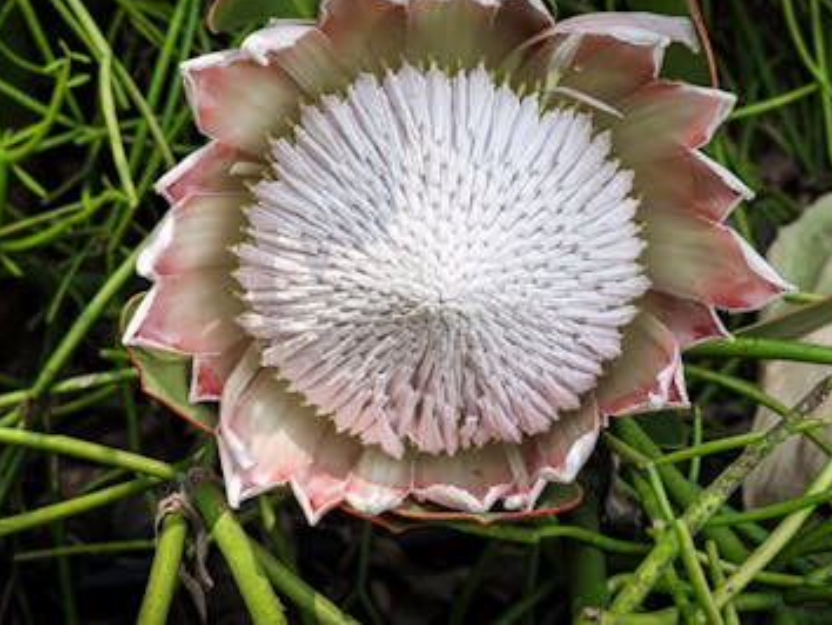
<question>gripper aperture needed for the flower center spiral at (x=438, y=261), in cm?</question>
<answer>9.9</answer>
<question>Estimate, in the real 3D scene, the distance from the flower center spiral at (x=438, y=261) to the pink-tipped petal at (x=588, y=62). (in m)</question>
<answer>0.064</answer>
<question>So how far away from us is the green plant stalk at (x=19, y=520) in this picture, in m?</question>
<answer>0.527</answer>
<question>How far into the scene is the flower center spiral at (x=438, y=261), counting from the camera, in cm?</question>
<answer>51.5</answer>
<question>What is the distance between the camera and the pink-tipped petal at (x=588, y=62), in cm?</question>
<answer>53.0</answer>
